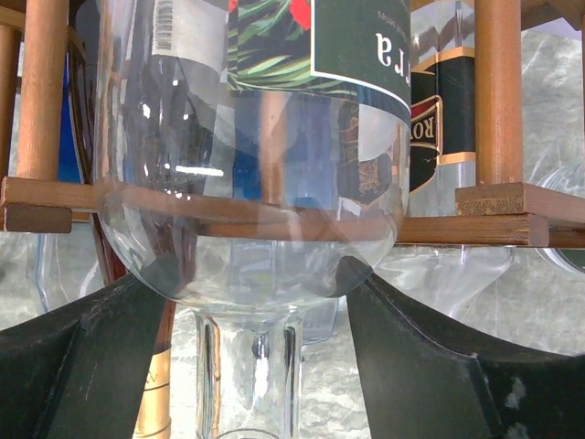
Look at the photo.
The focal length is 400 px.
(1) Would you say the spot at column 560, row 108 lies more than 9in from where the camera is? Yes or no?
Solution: yes
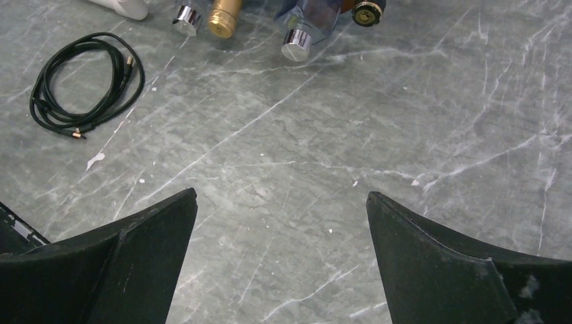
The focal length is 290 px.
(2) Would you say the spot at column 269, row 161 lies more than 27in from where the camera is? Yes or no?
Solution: no
